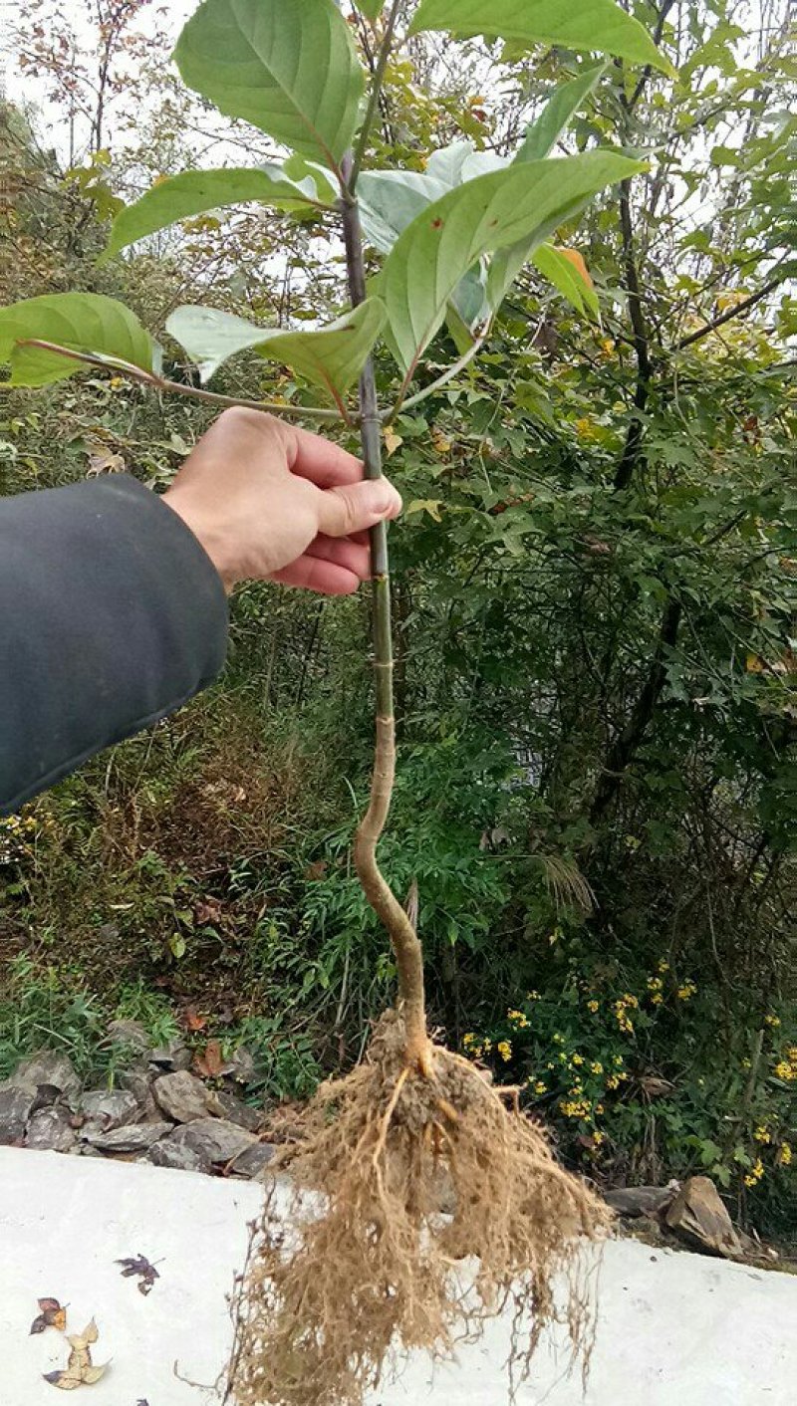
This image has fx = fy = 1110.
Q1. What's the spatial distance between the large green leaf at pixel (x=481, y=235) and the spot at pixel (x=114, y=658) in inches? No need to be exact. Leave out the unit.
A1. 13

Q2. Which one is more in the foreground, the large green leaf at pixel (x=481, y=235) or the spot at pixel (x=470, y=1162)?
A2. large green leaf at pixel (x=481, y=235)

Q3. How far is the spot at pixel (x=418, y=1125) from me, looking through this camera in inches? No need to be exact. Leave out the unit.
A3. 37

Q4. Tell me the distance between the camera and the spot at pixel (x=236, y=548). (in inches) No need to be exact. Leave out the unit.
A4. 31

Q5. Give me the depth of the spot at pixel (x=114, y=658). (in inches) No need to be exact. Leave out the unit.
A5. 28

